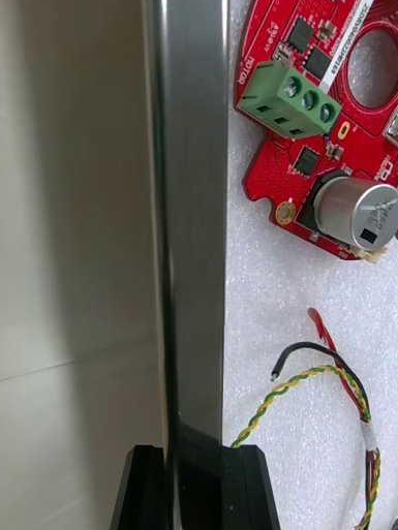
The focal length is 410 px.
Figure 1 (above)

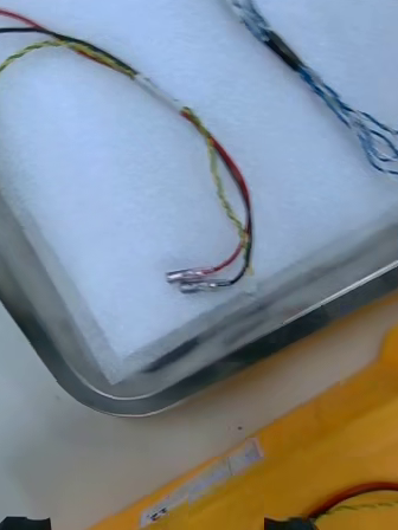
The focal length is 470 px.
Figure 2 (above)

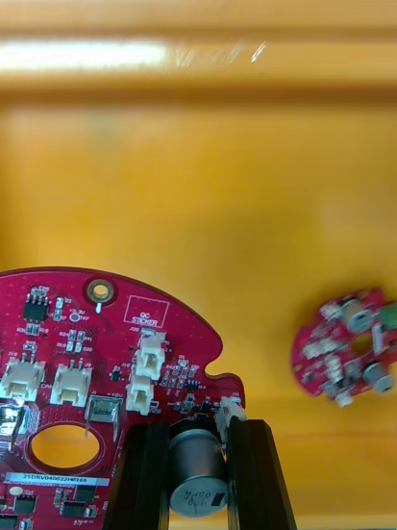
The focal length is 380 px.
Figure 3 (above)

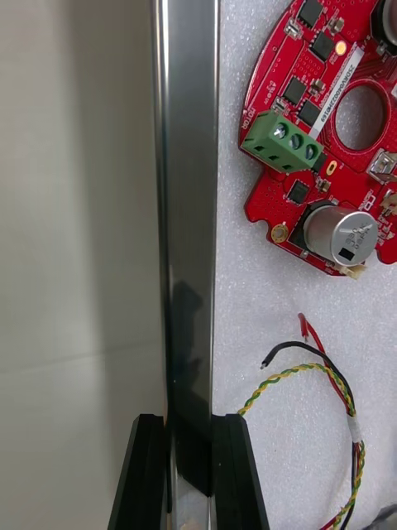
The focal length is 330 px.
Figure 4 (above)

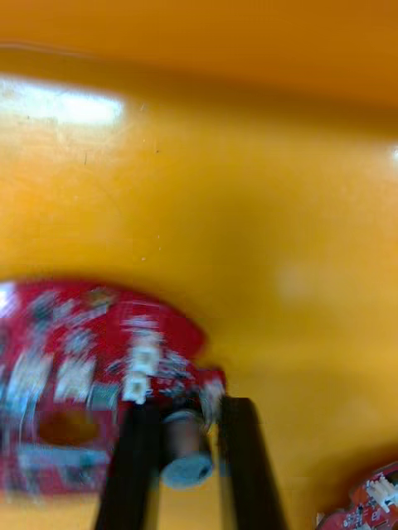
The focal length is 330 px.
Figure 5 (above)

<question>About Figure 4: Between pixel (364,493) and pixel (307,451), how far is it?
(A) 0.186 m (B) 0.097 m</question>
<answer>B</answer>
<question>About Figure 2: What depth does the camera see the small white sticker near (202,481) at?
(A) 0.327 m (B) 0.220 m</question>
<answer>B</answer>
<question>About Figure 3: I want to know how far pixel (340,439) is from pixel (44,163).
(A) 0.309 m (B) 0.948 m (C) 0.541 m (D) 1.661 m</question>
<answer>A</answer>
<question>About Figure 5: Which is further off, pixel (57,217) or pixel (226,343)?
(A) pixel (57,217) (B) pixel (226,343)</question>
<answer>B</answer>
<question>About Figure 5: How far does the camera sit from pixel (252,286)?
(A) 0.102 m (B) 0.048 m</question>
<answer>A</answer>
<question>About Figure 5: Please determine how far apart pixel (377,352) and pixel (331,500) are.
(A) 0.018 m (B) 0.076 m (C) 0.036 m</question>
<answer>B</answer>
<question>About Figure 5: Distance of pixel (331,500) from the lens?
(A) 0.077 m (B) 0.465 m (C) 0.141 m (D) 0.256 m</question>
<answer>C</answer>
